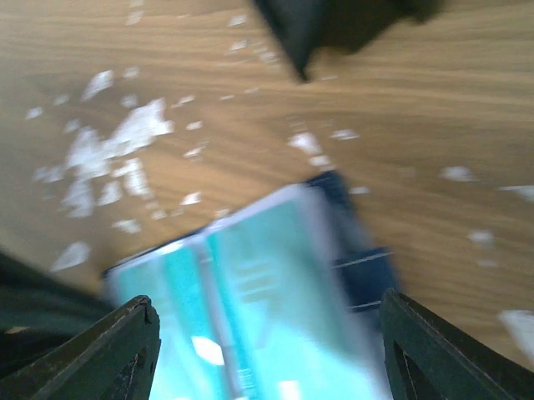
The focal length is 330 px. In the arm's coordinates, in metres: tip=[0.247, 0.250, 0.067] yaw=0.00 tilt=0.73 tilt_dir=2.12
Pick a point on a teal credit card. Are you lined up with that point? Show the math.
Teal credit card: at (295, 354)
Where the gripper would land if lowered vertically: (310, 296)
Offset right in the image ≈ -0.008 m
Offset up in the image ≈ -0.024 m
Image right, in the arm's axes = (cos(yaw), sin(yaw)) = (cos(0.00), sin(0.00)) = (1.000, 0.000)
Image up, in the arm's axes = (-sin(yaw), cos(yaw)) = (0.000, 1.000)
Move = offset right × image right + offset up × image up = -0.008 × (1.000, 0.000) + (-0.024) × (0.000, 1.000) = (-0.008, -0.024) m
Target = tip + move = (0.247, 0.250) + (-0.008, -0.024) = (0.239, 0.226) m
Distance to move = √((-0.008)² + (-0.024)²) = 0.025 m
Lined up (within 0.02 m)? 0.025 ≥ 0.02, so no
